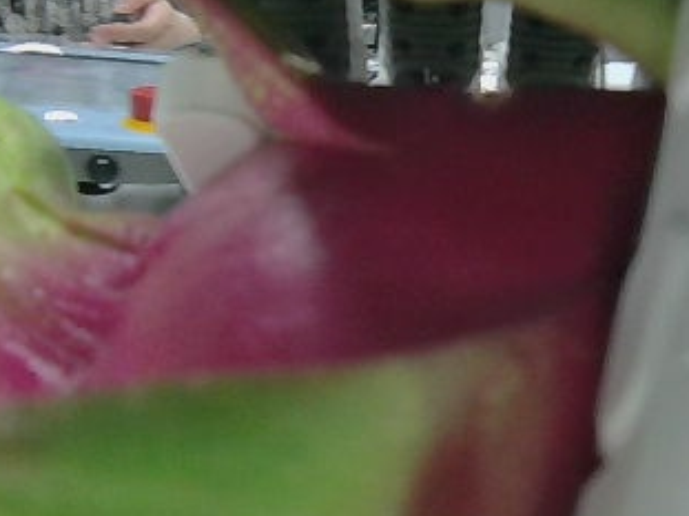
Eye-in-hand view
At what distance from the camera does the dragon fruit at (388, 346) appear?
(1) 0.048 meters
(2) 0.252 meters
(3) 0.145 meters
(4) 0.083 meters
(4) 0.083 meters
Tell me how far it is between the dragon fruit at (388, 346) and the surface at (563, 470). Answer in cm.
1.7 centimeters
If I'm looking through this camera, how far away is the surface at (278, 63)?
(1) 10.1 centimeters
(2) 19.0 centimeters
(1) 10.1 centimeters
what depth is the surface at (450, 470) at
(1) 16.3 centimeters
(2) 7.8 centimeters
(2) 7.8 centimeters
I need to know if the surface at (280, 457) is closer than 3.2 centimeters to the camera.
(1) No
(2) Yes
(1) No
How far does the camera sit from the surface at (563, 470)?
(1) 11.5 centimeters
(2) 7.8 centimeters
(2) 7.8 centimeters
